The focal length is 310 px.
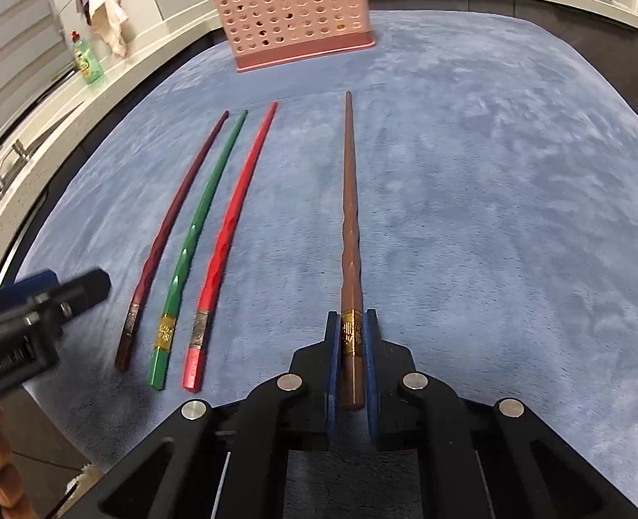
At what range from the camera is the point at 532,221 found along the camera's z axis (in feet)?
0.436

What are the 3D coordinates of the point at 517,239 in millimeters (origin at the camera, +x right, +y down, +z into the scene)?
(97, -9, 130)

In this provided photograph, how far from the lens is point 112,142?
34.8 centimetres

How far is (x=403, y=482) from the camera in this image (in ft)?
0.294

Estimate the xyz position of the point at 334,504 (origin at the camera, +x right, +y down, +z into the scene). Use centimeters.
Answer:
(0.3, 9.2, 9.0)

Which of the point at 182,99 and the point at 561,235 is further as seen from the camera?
the point at 182,99

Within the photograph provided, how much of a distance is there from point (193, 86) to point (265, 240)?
0.349m

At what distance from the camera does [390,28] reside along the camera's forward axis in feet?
1.137

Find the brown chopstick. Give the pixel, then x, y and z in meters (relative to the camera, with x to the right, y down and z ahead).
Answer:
(348, 209), at (0.016, -0.027, 0.164)

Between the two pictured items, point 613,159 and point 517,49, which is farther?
point 517,49

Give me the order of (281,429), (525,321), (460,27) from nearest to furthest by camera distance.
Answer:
(281,429) → (525,321) → (460,27)

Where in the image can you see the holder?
(296, 9)

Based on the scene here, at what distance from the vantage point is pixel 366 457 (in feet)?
0.324

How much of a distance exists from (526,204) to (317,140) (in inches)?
5.70

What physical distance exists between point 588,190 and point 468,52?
0.229 meters

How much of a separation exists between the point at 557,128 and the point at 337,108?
17.7 centimetres

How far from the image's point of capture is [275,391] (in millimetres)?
73

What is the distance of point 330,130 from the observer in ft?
0.700

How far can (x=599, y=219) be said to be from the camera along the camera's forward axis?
0.121 metres

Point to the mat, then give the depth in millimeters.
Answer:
(501,209), 142 millimeters
